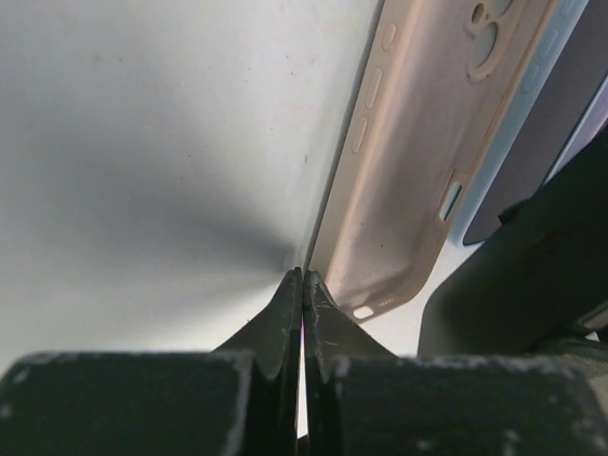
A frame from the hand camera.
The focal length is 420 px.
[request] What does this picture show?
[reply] A black gripper is reaching toward a beige phone case on a white surface, with a light blue case-like item and other dark and purple items beside it.
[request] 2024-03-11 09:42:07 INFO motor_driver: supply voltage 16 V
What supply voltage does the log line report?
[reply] 16 V
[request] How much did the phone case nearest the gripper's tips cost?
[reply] The photo can't show that.
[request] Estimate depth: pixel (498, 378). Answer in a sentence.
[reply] Pixel (498, 378) has a depth from the camera of 3.3 cm.
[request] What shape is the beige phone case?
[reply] A rectangle with rounded corners.
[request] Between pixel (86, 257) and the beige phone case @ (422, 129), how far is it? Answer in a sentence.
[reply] In the real scene, the beige phone case @ (422, 129) and pixel (86, 257) are separated by 11.5 cm, point to point.
